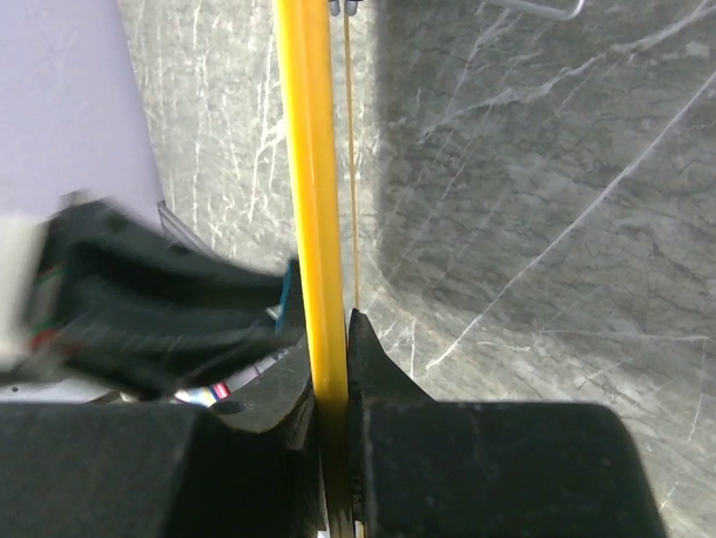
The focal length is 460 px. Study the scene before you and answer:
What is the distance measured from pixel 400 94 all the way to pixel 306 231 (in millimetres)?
267

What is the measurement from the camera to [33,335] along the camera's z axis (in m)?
0.181

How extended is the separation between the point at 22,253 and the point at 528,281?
265 mm

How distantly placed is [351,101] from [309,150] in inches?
11.87

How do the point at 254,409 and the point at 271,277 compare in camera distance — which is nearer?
the point at 254,409

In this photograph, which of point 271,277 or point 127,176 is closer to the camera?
point 271,277

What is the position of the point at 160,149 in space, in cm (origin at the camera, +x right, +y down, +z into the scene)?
(-31.5, -19.0, 73.1)

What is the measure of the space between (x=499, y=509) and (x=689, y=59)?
0.745 feet

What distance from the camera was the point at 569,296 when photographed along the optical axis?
27.3 cm

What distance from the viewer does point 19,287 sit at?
18.1 centimetres

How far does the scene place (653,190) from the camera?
8.52 inches

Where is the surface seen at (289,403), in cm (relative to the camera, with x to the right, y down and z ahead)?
(-1.1, 2.2, 7.7)

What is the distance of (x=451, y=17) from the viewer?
0.853ft

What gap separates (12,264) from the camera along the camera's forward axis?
17.7cm

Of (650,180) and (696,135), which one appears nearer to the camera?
(696,135)

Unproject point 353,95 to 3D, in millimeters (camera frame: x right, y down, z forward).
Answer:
(-3, -131, 346)

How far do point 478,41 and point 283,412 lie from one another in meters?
0.248

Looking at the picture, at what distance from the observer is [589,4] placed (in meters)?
0.206

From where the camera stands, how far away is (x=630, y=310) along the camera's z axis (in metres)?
0.248

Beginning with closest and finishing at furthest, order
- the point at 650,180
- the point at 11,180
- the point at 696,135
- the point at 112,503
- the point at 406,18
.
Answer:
the point at 112,503, the point at 696,135, the point at 650,180, the point at 406,18, the point at 11,180

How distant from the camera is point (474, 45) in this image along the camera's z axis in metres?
0.256

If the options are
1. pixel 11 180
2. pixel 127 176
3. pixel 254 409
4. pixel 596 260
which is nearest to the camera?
pixel 254 409

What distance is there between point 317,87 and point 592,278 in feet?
0.795
